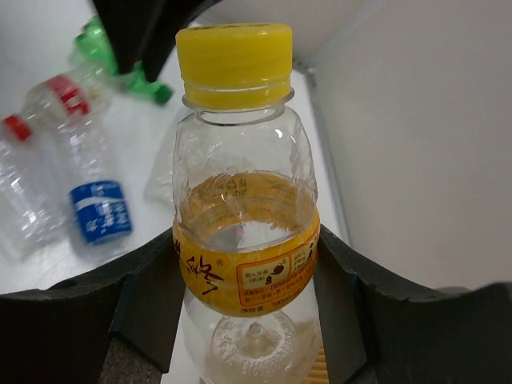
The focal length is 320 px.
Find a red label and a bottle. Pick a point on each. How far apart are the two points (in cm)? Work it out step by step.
Red label: at (74, 100), depth: about 41.1 cm
Bottle: at (246, 227), depth: about 9.8 cm
Offset in the image plane: about 27.7 cm
Depth offset = 41.1 - 9.8 = 31.3 cm
Distance = sqrt(offset in the image plane^2 + depth offset^2) = sqrt(27.7^2 + 31.3^2) = 41.8 cm
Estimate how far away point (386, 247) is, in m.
0.69
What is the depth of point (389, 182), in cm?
70.9
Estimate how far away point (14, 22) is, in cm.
45.1
